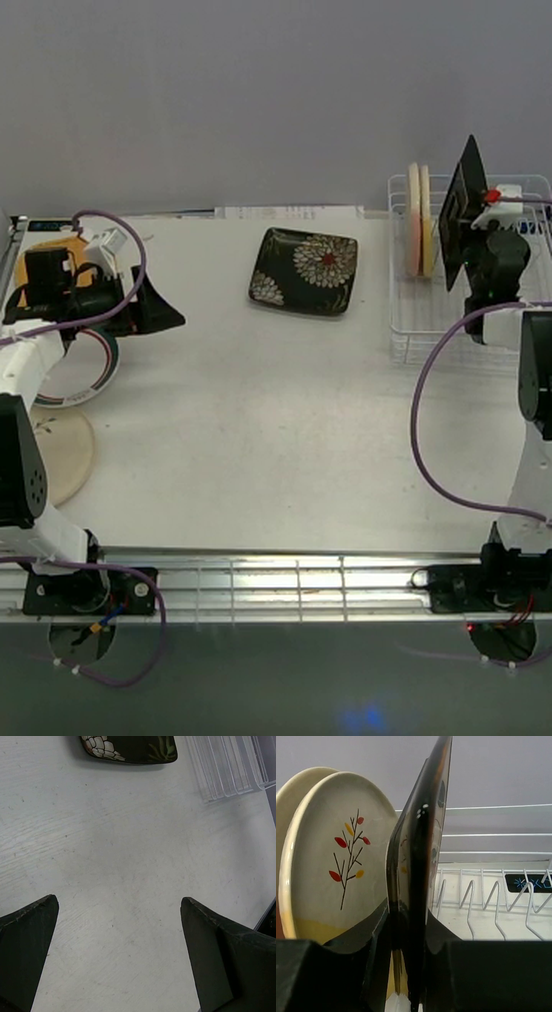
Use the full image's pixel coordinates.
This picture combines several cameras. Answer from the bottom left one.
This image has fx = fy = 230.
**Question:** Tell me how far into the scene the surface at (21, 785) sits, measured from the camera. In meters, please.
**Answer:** Looks like 0.253 m.

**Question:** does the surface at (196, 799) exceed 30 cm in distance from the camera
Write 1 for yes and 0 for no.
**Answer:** 1

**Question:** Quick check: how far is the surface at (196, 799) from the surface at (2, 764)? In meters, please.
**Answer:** Best guess: 0.360 m.

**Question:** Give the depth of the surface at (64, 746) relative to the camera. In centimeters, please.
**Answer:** Around 29.3 cm.

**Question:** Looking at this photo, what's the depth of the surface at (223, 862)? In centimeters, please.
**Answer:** I'd estimate 52.3 cm.

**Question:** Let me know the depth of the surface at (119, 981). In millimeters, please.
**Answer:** 319 mm or so.

